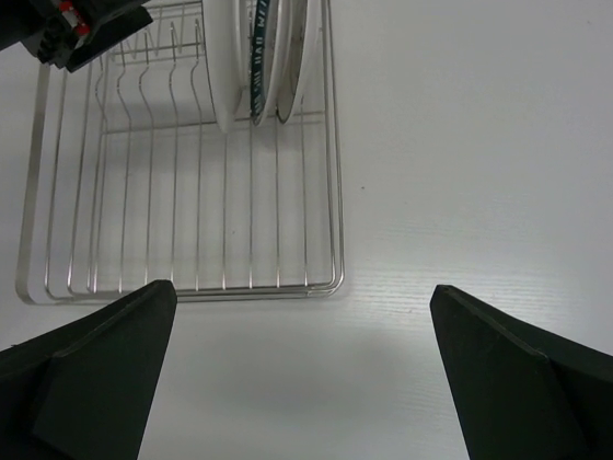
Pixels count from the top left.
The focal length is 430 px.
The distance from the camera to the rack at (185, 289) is 48.4 centimeters.
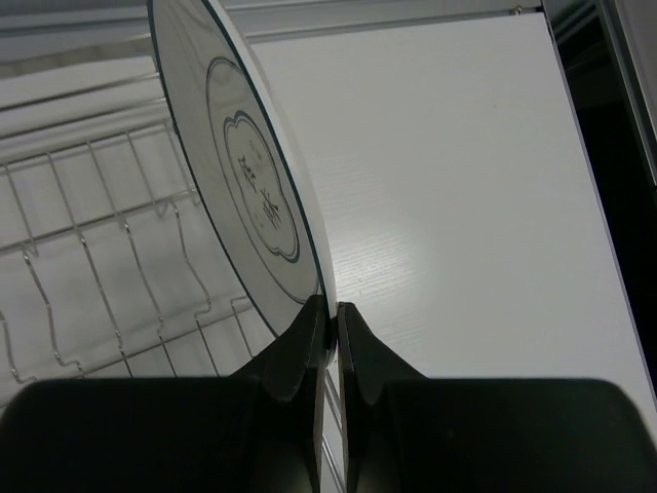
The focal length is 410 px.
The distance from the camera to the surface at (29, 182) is 32.3 centimeters.
